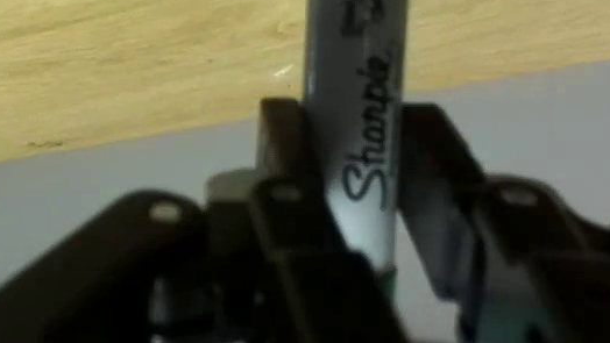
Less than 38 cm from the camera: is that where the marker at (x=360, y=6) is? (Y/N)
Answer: Y
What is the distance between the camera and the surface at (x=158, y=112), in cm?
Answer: 51.9 cm
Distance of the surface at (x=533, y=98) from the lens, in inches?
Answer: 31.0 in
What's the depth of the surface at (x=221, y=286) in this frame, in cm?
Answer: 12.2 cm
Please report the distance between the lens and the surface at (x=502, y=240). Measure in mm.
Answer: 122 mm
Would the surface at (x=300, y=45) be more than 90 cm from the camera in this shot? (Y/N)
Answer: N
